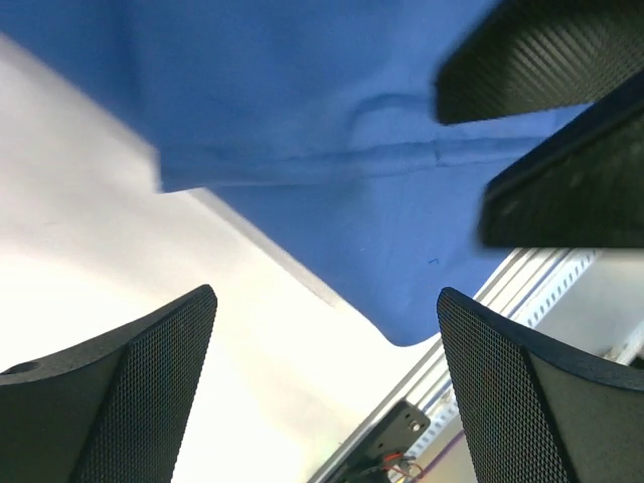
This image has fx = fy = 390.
- How far is the point at x=119, y=259 from me, looking through this camera? Answer in cm. Tell me briefly.
- Depth: 19.7 cm.
- Tell me if the point at x=418, y=19 is nearer to the camera than 23 cm.
- Yes.
- Which object, the point at x=372, y=20 or the point at x=235, y=425, has more distance to the camera? Tell me briefly.
- The point at x=235, y=425 is farther.
- Compute the norm of the vector from the point at x=57, y=319 to the point at x=109, y=269. Answer in cm. Tell me briefly.
- Around 3.6 cm, point to point.
- Report the point-to-point distance between the point at x=119, y=259 and the point at x=487, y=419. Answer in cm. Tell me briefly.
- Best guess: 17.9 cm.
- What depth would a depth sensor at the camera report for the point at x=57, y=319? Answer in cm. Tell me briefly.
- Around 19.5 cm.
- Please tell me the depth of the point at x=487, y=419 as seen from the camera. Answer in cm. Tell me briefly.
- It's roughly 10.6 cm from the lens.
